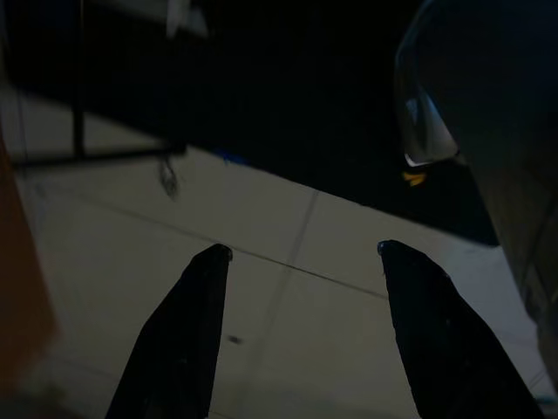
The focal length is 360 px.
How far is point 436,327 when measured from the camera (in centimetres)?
7.4

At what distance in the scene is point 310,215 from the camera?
730 mm

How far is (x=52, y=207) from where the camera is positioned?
79.7 centimetres

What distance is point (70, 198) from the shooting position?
791 mm

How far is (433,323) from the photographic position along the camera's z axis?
75mm

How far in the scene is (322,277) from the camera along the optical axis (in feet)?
2.61

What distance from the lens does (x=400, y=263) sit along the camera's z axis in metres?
0.10

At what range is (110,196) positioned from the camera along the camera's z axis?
78.8 centimetres

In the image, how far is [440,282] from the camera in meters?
0.08
